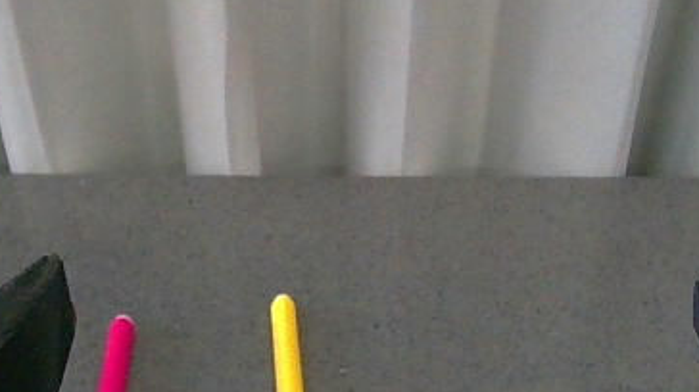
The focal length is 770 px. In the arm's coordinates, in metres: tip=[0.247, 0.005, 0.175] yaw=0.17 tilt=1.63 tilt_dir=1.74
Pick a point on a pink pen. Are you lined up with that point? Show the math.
Pink pen: at (120, 352)
Going straight down, the gripper lands: below the picture
Offset right in the picture ≈ -0.133 m
Offset up in the picture ≈ 0.267 m
Picture right, in the arm's axes = (cos(yaw), sin(yaw)) = (cos(0.17), sin(0.17)) = (0.986, 0.169)
Picture up, in the arm's axes = (-sin(yaw), cos(yaw)) = (-0.169, 0.986)
Move = offset right * picture right + offset up * picture up = -0.133 * (0.986, 0.169) + 0.267 * (-0.169, 0.986) = (-0.176, 0.241) m
New position = tip + move = (0.247, 0.005) + (-0.176, 0.241) = (0.071, 0.246) m
Length of the move = sqrt((-0.176)^2 + 0.241^2) = 0.298 m
Lined up (within 0.02 m)? 0.298 >= 0.02, so no
